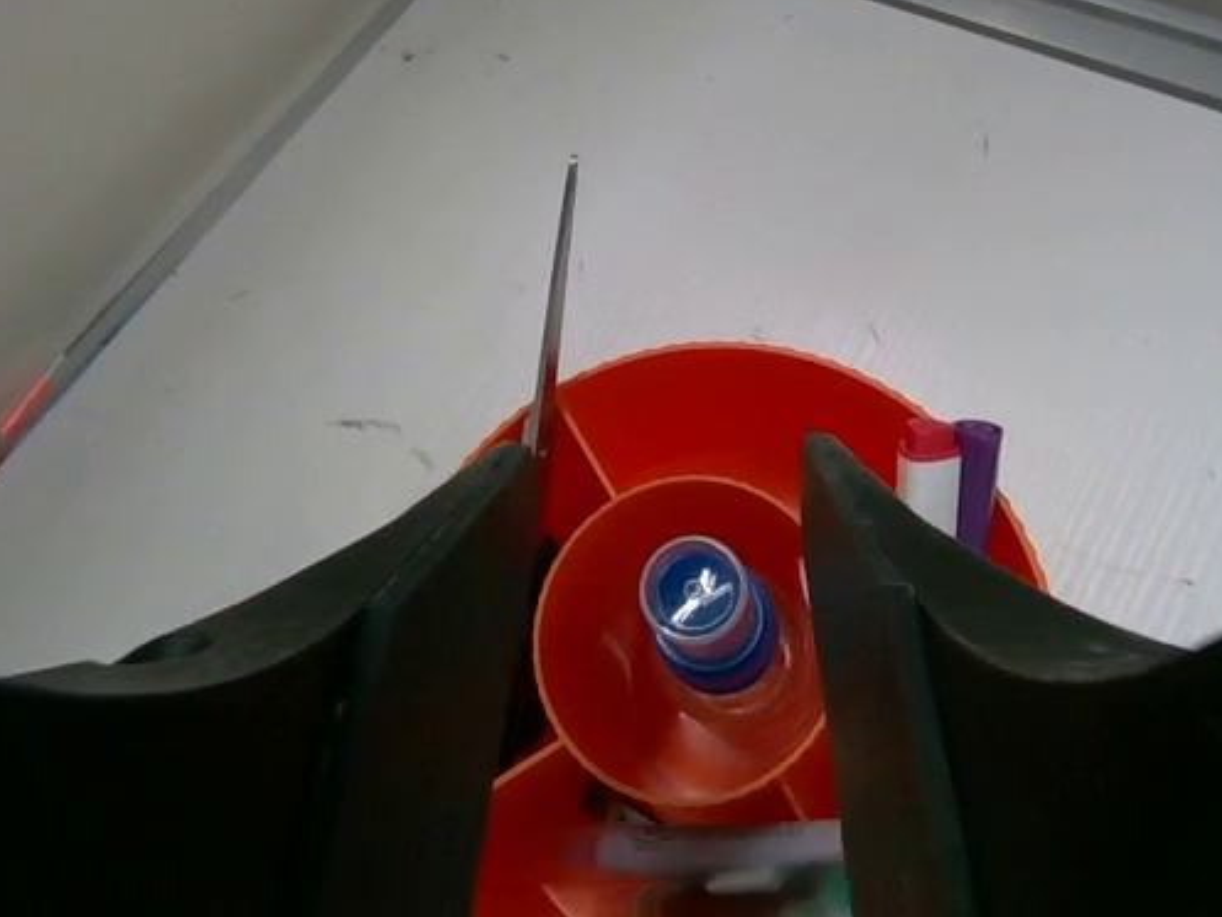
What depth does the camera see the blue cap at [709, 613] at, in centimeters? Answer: 17 cm
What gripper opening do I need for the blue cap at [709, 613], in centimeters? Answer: 2 cm
